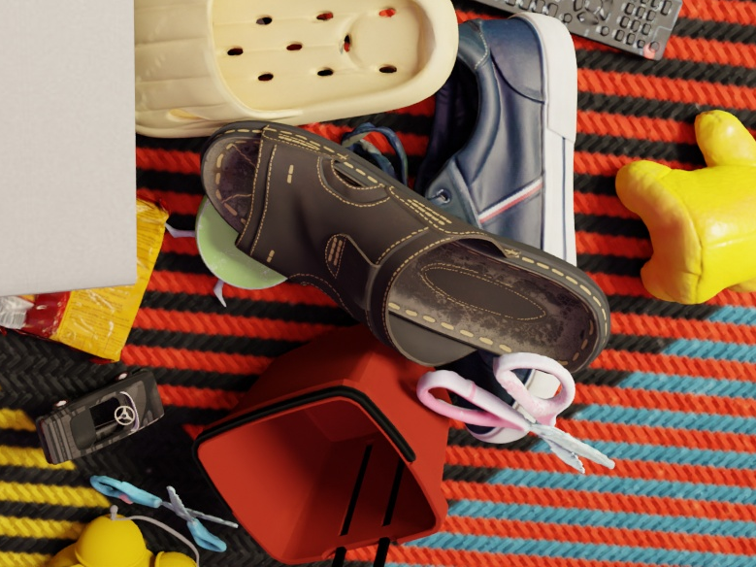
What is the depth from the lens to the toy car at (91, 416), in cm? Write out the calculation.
Edge pixels: (40, 442), (158, 392)
Real size across the view: about 9.2 cm
Size in the image = sqrt((158 - 40)^2 + (442 - 392)^2) = 128 px
Focal length: about 890 px
Distance = focal length * real size / size in the image = 890 * 9.2 / 128 = 64.0 cm
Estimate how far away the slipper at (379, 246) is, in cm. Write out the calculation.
Edge pixels: (201, 158), (591, 362)
Real size across the view: about 26.4 cm
Size in the image = sqrt((591 - 201)^2 + (362 - 158)^2) = 440 px
Distance = focal length * real size / size in the image = 890 * 26.4 / 440 = 53.4 cm
